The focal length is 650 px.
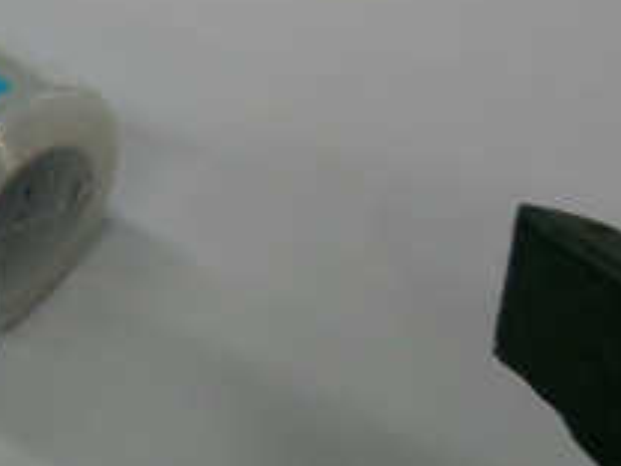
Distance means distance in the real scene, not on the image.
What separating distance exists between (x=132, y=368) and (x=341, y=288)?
54 mm

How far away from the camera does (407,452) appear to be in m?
0.14

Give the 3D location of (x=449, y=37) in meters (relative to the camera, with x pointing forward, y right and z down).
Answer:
(0.221, 0.044, -0.064)

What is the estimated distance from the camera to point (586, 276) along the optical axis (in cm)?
8.8

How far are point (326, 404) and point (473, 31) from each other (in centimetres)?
14.0

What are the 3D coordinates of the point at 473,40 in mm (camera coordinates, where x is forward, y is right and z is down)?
(222, 52, -63)

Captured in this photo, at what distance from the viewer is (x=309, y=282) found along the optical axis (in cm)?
16.2

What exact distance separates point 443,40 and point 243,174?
8.8 centimetres

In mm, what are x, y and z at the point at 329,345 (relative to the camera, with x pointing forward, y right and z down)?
(154, 4, 25)

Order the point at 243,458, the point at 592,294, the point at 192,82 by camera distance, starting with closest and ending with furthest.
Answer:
the point at 592,294
the point at 243,458
the point at 192,82

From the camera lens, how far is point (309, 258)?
6.55 inches

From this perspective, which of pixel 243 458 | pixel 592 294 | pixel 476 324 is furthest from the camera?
pixel 476 324

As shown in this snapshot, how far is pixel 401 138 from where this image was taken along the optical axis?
194 mm

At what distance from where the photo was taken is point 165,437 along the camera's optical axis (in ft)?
0.45

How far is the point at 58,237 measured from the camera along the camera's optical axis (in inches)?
5.55

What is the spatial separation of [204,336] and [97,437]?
1.29 inches

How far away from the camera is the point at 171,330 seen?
14.9 centimetres

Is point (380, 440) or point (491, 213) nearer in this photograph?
point (380, 440)

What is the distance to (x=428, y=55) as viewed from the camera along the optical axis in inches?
8.47

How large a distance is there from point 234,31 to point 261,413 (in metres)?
0.13

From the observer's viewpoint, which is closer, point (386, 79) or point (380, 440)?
point (380, 440)

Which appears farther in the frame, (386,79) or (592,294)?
(386,79)
